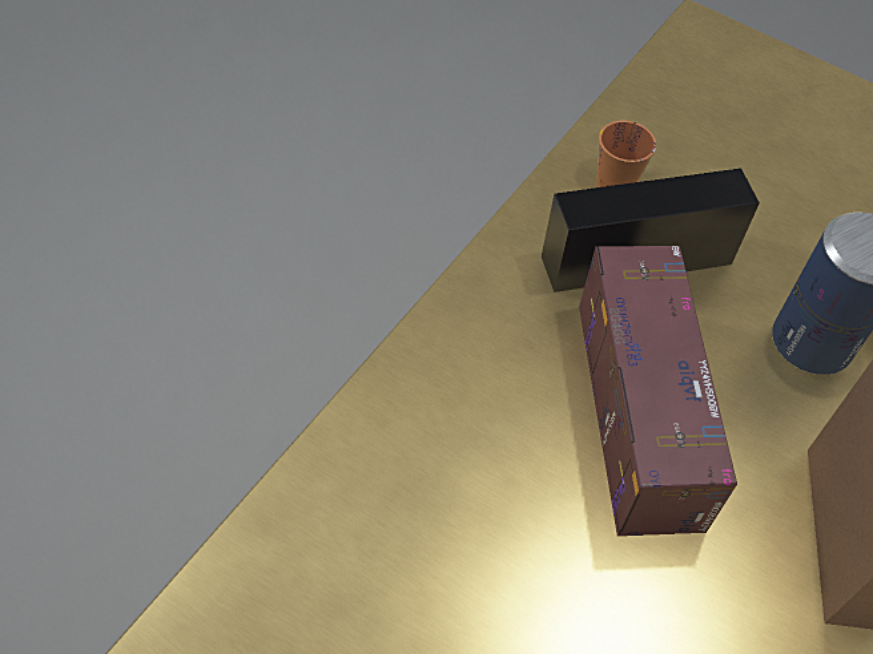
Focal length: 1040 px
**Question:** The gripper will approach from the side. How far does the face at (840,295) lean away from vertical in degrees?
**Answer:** 0

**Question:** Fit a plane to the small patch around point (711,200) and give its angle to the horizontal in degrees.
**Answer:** 0

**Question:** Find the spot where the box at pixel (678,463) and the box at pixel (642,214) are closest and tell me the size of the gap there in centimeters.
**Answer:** 1.8

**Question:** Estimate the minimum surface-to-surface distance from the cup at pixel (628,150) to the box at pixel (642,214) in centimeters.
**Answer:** 4.3

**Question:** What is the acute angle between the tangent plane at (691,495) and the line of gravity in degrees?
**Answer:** 0

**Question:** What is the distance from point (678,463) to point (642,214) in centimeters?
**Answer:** 21.1

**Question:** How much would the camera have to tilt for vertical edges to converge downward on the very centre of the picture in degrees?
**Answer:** 36

